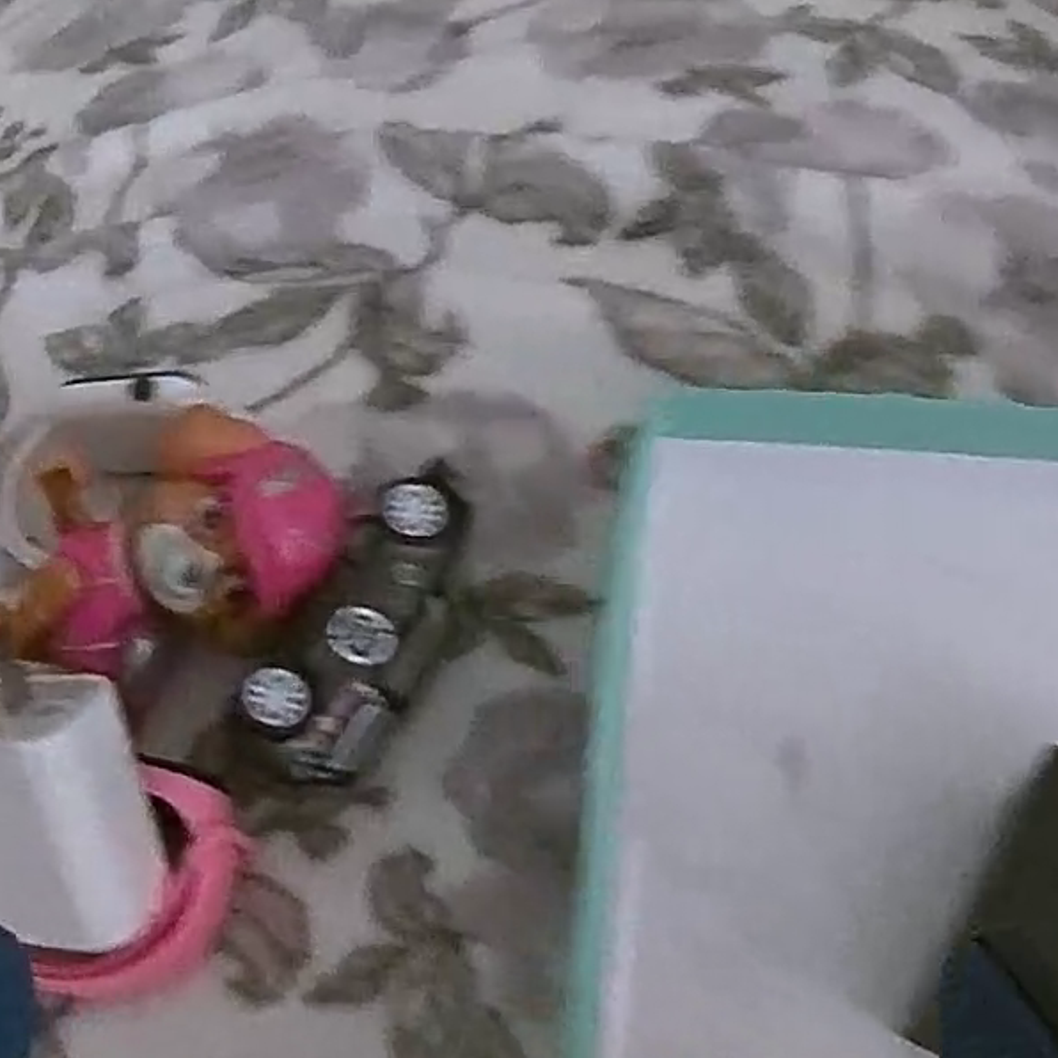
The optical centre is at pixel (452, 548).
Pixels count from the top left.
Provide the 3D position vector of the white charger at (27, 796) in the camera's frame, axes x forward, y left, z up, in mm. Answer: 165, 73, -30
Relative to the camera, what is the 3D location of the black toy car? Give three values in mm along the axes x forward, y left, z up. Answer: 190, 20, -6
